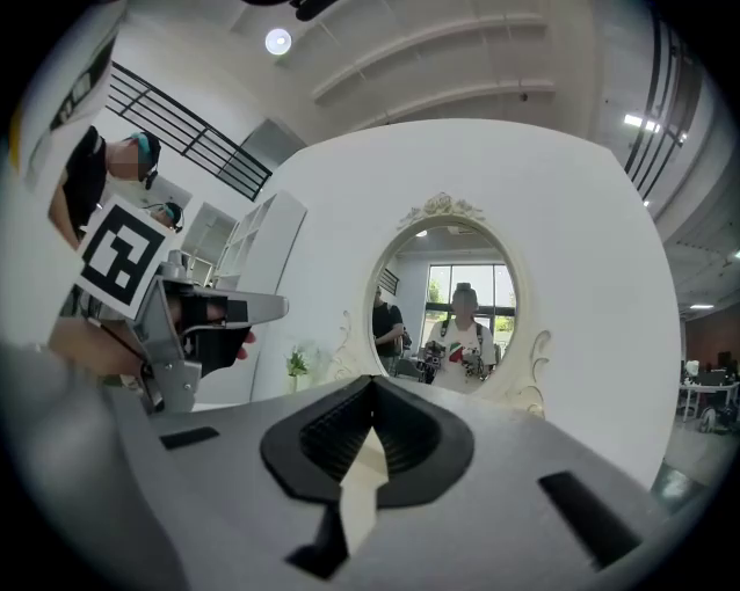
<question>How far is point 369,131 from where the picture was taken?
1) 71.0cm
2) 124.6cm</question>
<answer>2) 124.6cm</answer>
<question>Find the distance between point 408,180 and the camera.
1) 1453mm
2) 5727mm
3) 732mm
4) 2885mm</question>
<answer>3) 732mm</answer>
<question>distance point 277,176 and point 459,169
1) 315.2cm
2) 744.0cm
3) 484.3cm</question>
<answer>1) 315.2cm</answer>
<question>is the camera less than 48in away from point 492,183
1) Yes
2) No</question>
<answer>1) Yes</answer>
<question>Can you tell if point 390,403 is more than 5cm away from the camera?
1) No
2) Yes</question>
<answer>2) Yes</answer>
